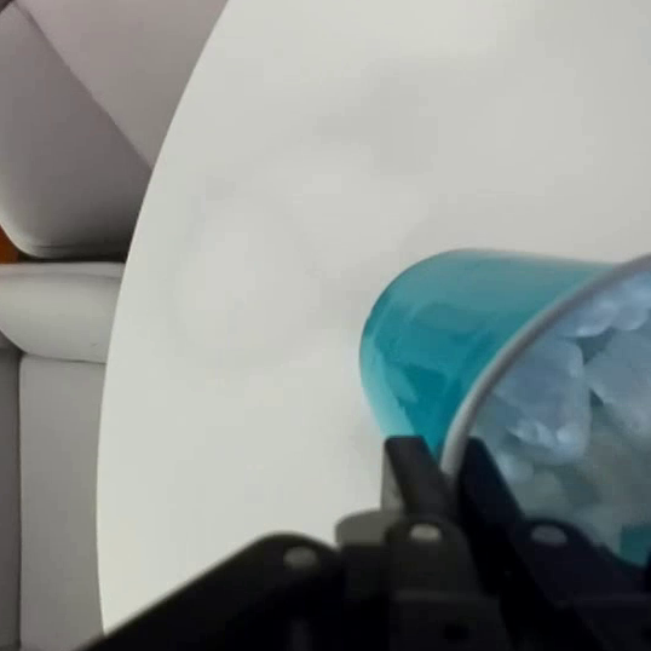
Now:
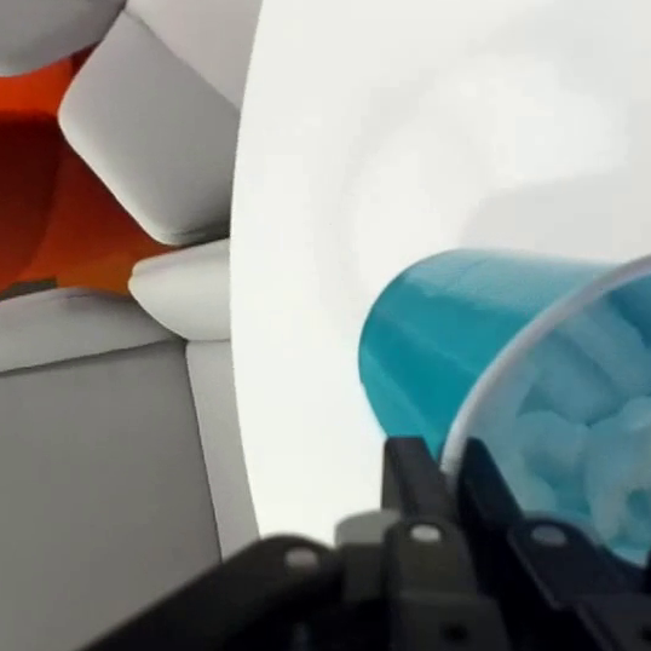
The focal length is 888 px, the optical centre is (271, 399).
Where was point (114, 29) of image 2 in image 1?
[0, 19]
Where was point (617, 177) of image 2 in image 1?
hidden
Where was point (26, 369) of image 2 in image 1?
out of view
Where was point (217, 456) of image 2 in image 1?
[34, 476]
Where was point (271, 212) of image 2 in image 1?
[171, 253]
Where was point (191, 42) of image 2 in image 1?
[84, 55]
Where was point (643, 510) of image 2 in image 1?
hidden
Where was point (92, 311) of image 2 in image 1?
out of view
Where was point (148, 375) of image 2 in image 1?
out of view
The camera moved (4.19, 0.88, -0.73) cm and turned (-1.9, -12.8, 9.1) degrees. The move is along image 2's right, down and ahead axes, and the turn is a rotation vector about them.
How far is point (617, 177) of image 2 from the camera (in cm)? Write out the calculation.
Same point in image 1: hidden, so can't triangulate
Depth by eye ≈ 34.7 cm
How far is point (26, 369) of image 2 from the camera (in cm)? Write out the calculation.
Same point in image 1: out of view, so can't triangulate
Depth by eye ≈ 100.8 cm
